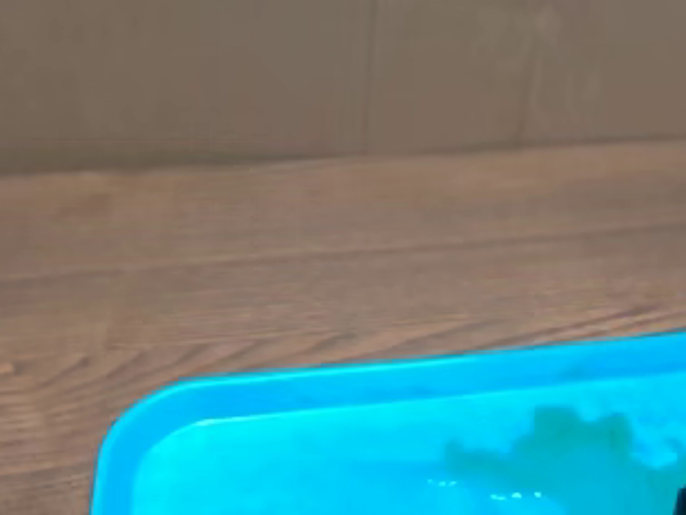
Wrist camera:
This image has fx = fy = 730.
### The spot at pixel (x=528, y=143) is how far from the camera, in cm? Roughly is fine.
It's about 67 cm away.

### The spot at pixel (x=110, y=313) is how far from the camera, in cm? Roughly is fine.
It's about 42 cm away.

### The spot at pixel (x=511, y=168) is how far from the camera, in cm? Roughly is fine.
It's about 62 cm away.

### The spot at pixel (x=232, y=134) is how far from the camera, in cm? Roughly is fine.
It's about 61 cm away.

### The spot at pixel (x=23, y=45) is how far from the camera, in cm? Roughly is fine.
It's about 54 cm away.

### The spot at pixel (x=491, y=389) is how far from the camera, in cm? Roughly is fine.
It's about 37 cm away.

